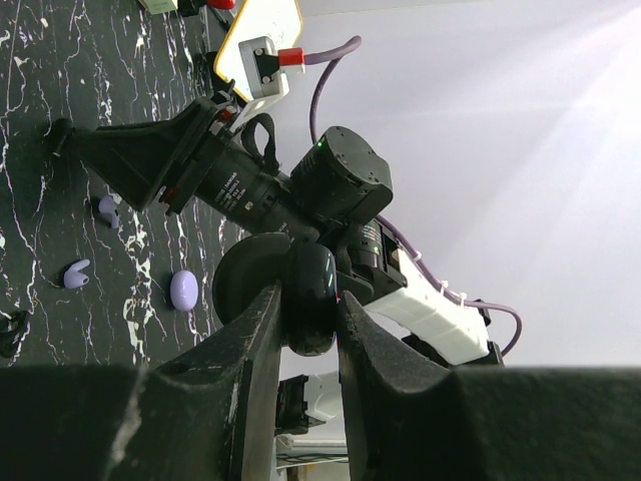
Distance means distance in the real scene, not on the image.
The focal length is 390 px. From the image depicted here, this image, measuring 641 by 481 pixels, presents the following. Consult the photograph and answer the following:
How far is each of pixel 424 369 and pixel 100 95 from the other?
0.39 meters

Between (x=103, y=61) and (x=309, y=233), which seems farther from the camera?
(x=103, y=61)

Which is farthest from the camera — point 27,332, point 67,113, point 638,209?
point 638,209

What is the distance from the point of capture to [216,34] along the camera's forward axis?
69.1cm

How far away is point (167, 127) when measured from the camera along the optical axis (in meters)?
0.28

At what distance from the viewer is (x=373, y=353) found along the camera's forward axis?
8.8 cm

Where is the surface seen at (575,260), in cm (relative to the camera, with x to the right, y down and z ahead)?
(57.4, 3.7, 85.1)

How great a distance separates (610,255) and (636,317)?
15.1cm

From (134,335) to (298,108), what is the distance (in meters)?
0.67

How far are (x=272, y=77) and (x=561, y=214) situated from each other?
80.2 cm

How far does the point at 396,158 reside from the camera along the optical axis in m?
0.89

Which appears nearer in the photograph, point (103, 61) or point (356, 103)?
point (103, 61)

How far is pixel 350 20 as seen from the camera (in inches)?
34.82

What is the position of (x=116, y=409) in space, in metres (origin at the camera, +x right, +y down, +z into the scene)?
(-0.017, 0.015, 0.034)

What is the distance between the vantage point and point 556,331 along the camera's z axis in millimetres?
875

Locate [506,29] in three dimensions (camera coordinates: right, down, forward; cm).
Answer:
(42.3, -46.8, 85.1)

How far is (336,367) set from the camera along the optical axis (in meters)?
0.96

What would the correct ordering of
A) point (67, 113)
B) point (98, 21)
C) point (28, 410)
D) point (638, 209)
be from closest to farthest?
1. point (28, 410)
2. point (67, 113)
3. point (98, 21)
4. point (638, 209)

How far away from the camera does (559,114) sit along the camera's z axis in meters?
0.84

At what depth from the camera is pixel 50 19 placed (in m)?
0.30

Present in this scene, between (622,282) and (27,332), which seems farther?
(622,282)

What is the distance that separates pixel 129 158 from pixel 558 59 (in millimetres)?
924

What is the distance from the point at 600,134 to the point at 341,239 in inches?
31.63
